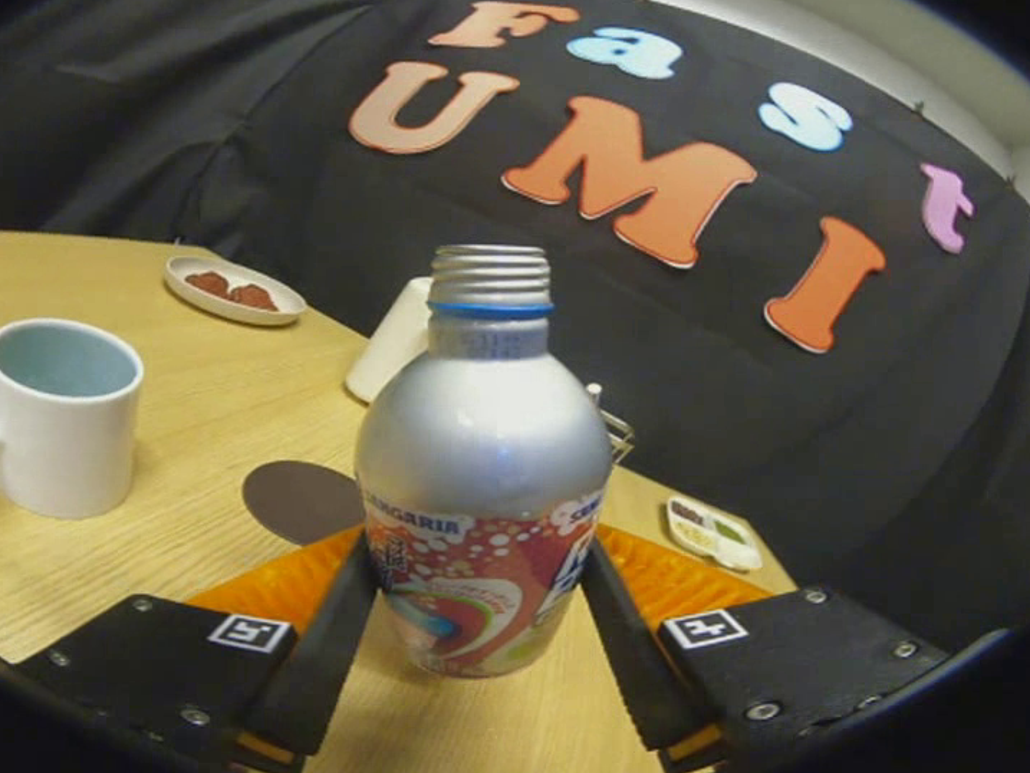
Question: A point one quarter of the way from the white cup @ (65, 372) toward the silver bottle @ (486, 444) lies on which side of the white cup, right or left?
Answer: right

Question: Which way in the image should the white cup be dragged so it ends up nearer the silver bottle @ (486, 444), left or right?
Answer: right

Question: If this photo were rotated 90 degrees clockwise, would the small dish @ (186, 265) end up nearer the top or bottom?
Answer: top

